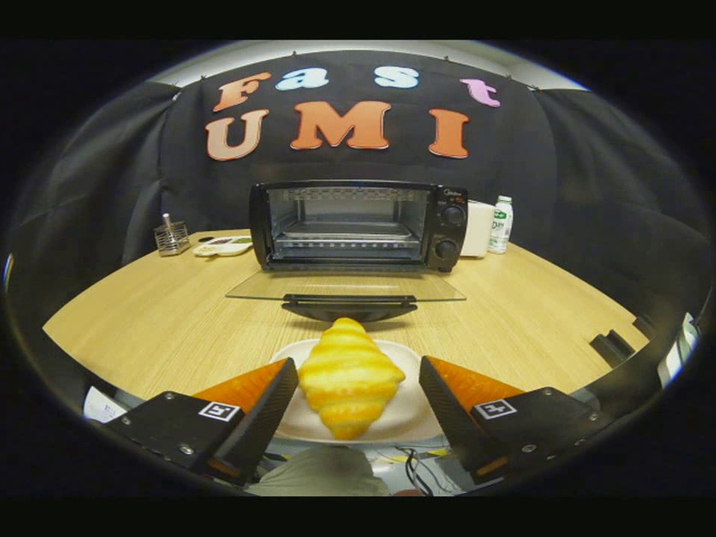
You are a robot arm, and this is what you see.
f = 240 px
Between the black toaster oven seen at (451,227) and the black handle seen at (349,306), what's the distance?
9.2 in.
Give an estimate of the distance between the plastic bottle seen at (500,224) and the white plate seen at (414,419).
22.5 in.
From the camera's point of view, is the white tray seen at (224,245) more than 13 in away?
Yes.
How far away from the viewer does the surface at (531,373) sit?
6.6 in.
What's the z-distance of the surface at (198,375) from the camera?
6.8 in.
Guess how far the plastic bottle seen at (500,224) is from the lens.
20.9 in.
